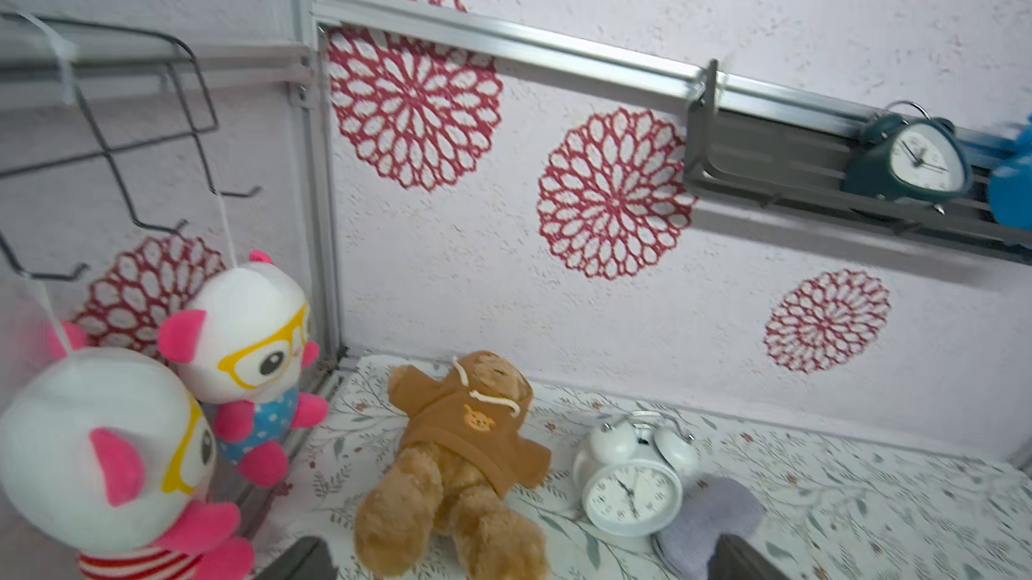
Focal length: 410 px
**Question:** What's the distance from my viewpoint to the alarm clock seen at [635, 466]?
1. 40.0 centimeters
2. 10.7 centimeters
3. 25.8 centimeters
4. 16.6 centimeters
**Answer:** 1

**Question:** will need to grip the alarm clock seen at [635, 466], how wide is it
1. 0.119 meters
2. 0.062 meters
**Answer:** 1

